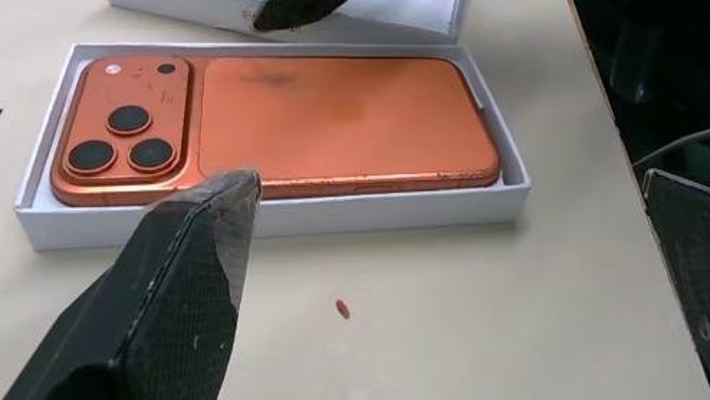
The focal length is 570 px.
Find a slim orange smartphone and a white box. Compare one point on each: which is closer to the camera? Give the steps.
Slim orange smartphone: at (325, 124), depth ≈ 22.2 cm
White box: at (53, 225), depth ≈ 18.4 cm
Compare the depths: 18.4 < 22.2
Answer: white box
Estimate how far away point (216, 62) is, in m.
0.236
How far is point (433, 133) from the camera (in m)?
0.229
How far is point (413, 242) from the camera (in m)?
0.209
